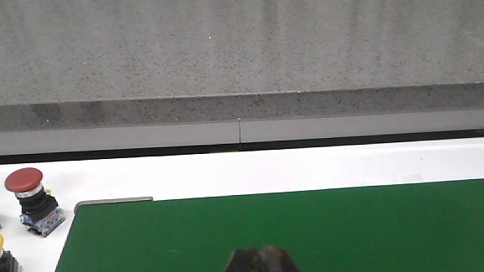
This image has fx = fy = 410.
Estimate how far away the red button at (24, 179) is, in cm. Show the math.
Real size ≈ 3.7 cm
Edges: (6, 179), (41, 179)
Size in the image = 41 - 6 = 35 px
Depth = focal length * real size / size in the image = 410 * 3.7 / 35 = 43.3 cm
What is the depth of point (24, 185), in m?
0.439
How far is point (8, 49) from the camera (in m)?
0.649
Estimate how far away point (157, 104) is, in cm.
53.9
